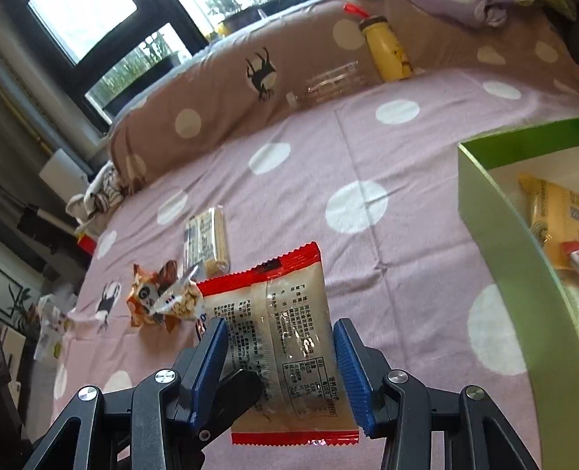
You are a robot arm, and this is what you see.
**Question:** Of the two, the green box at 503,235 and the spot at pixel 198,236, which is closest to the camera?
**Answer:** the green box at 503,235

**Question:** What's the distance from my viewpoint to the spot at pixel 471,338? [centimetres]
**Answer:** 14.3 centimetres

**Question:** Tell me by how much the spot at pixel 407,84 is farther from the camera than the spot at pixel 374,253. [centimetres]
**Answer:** 16.3 centimetres

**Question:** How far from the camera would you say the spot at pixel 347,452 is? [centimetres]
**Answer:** 13.0 centimetres

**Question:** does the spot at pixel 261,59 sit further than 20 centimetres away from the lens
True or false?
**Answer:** true

